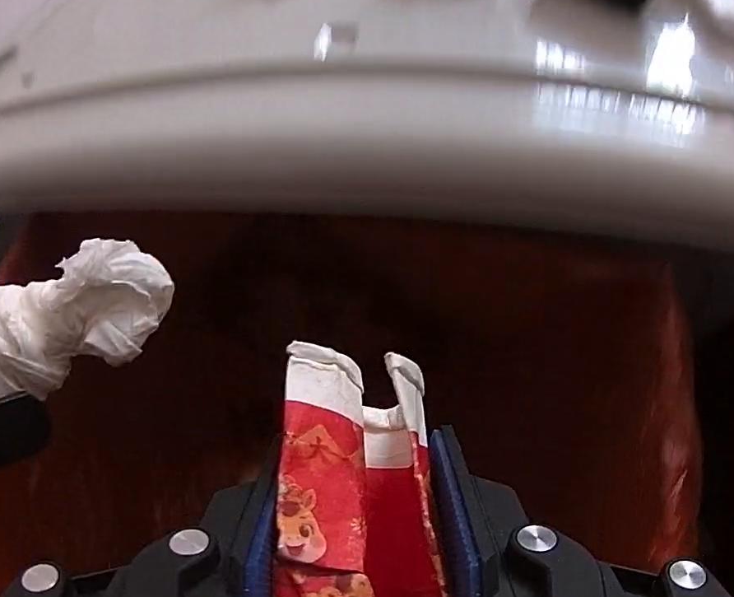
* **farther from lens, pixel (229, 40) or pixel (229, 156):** Pixel (229, 40)
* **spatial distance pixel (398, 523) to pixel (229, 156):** 15 centimeters
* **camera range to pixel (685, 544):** 15 centimeters
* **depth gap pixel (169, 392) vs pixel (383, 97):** 22 centimeters
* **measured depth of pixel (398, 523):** 9 centimeters
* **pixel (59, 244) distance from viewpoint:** 28 centimeters
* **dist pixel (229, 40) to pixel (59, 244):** 16 centimeters
